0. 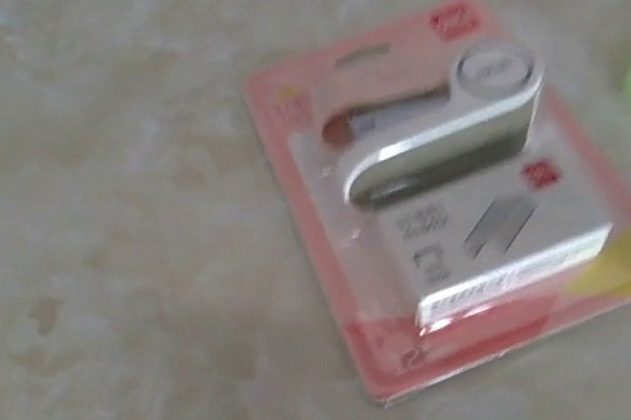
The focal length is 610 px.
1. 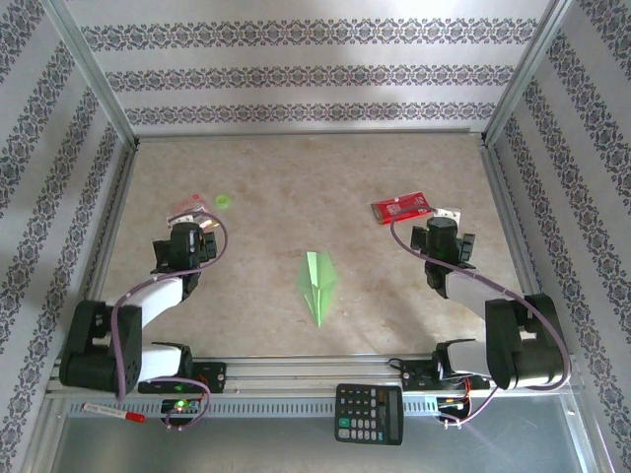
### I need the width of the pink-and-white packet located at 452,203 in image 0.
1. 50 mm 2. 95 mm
2. 95 mm

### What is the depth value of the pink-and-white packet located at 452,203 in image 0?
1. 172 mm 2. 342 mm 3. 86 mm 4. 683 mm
1. 172 mm

